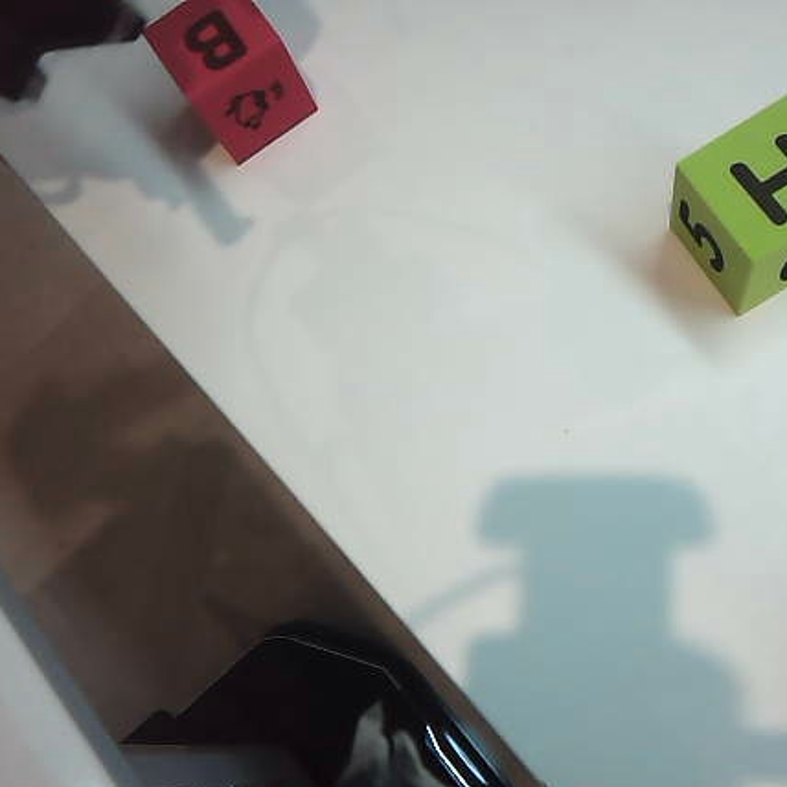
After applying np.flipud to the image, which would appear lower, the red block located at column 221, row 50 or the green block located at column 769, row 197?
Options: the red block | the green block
the red block
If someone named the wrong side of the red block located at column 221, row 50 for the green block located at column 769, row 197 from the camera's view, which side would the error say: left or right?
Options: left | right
left
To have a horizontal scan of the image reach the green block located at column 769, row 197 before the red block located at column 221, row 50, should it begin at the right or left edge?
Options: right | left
right
